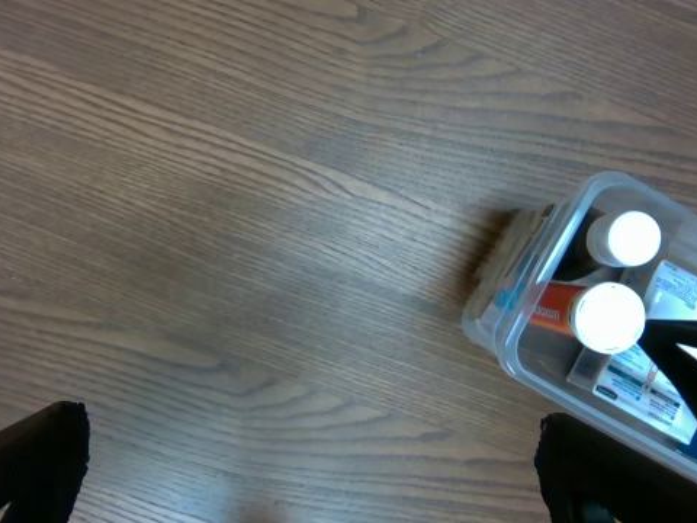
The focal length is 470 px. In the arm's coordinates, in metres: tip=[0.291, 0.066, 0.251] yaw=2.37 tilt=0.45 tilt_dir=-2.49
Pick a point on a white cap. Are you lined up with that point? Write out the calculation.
White cap: pixel (607, 311)
Where the gripper would land: (285, 304)
Gap right in the picture: about 0.151 m
Gap up in the picture: about 0.010 m
Picture right, in the arm's axes = (cos(yaw), sin(yaw)) = (cos(2.37), sin(2.37)) = (-0.717, 0.697)
Picture up, in the arm's axes = (-sin(yaw), cos(yaw)) = (-0.697, -0.717)
Move = gap right * picture right + gap up * picture up = 0.151 * (-0.717, 0.697) + 0.010 * (-0.697, -0.717) = (-0.115, 0.098) m
Goal = tip + move = (0.291, 0.066) + (-0.115, 0.098) = (0.176, 0.164) m
Distance to move = sqrt((-0.115)^2 + 0.098^2) = 0.151 m
Lined up (within 0.02 m)? 0.151 >= 0.02, so no
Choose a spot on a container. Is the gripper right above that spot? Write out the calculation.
Container: pixel (536, 353)
Where the gripper would land: (285, 304)
Gap right in the picture: about 0.196 m
Gap up in the picture: about -0.038 m
Picture right, in the arm's axes = (cos(yaw), sin(yaw)) = (cos(2.37), sin(2.37)) = (-0.717, 0.697)
Picture up, in the arm's axes = (-sin(yaw), cos(yaw)) = (-0.697, -0.717)
Move = gap right * picture right + gap up * picture up = 0.196 * (-0.717, 0.697) + (-0.038) * (-0.697, -0.717) = (-0.114, 0.164) m
Goal = tip + move = (0.291, 0.066) + (-0.114, 0.164) = (0.177, 0.230) m
Distance to move = sqrt((-0.114)^2 + 0.164^2) = 0.200 m
Lined up (within 0.02 m)? 0.200 >= 0.02, so no
